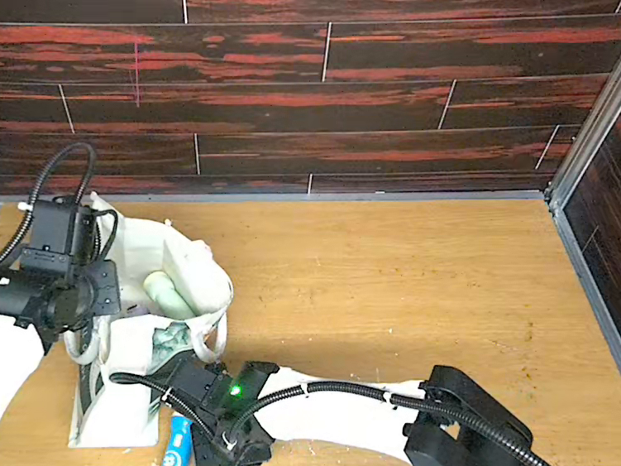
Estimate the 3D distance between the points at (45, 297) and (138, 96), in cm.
59.7
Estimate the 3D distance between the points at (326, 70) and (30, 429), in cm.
73.4
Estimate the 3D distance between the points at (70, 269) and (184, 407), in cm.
21.5
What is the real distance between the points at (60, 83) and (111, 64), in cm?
9.5
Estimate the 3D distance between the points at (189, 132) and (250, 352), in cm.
41.4
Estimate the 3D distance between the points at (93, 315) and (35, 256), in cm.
14.3
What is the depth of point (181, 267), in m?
0.886
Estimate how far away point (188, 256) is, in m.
0.866
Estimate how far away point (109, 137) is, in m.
1.098
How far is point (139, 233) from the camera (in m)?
0.860
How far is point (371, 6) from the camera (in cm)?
91.6
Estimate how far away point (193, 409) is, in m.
0.702
